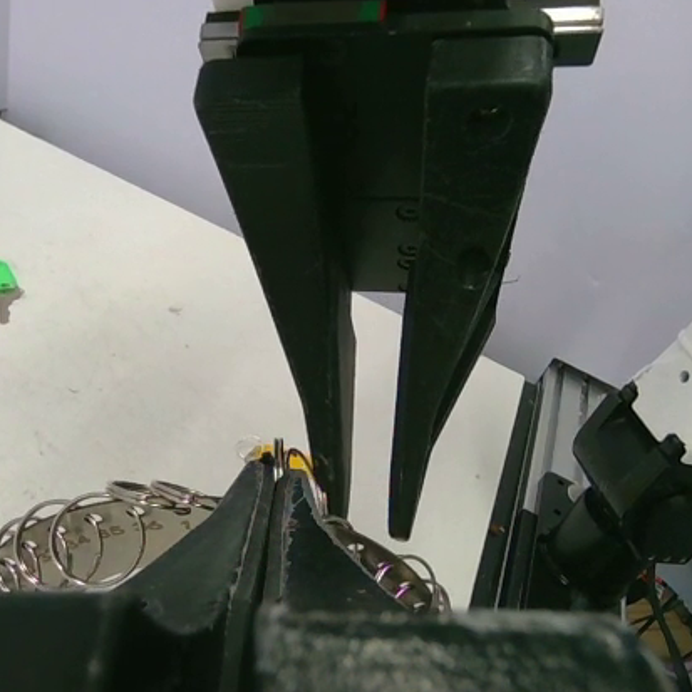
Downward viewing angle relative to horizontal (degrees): 31
